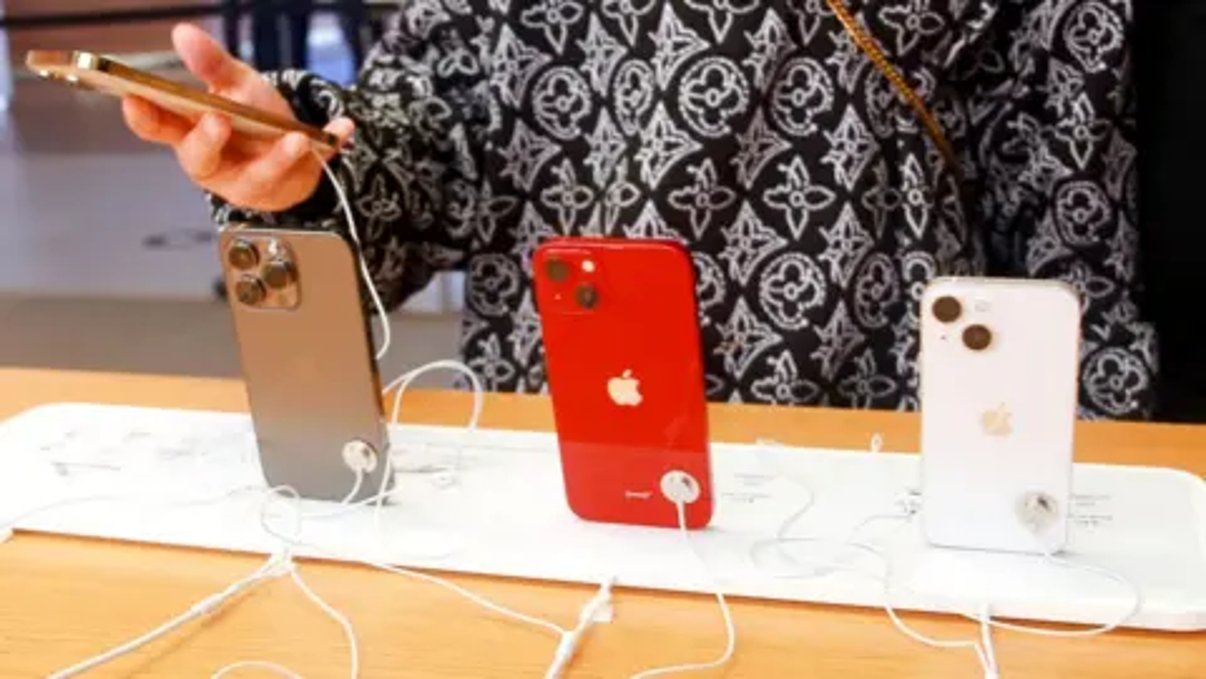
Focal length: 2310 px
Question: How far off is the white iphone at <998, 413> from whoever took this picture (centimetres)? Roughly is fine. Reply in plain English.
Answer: The white iphone at <998, 413> has a depth from the camera of 109 cm.

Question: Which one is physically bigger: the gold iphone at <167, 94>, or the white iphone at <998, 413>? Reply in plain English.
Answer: Comparing the real dimensions of the gold iphone at <167, 94> and the white iphone at <998, 413>, the bigger is the gold iphone.

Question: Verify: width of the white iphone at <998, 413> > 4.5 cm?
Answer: Yes

